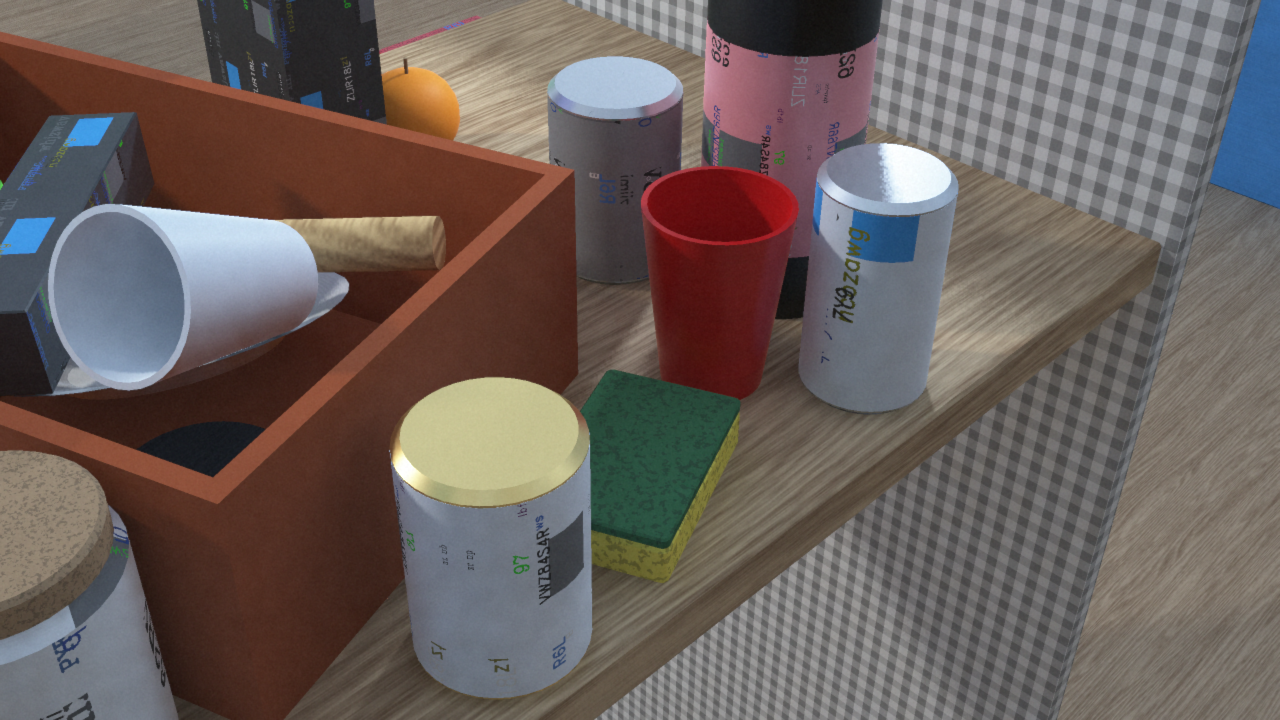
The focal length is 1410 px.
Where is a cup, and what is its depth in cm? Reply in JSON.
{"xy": [142, 293], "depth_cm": 59.2}
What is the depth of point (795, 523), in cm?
64.5
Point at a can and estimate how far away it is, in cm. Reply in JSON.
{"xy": [614, 155], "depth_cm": 74.9}
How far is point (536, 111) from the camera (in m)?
0.979
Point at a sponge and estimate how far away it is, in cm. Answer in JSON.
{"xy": [653, 468], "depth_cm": 63.1}
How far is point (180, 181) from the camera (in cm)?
77.1
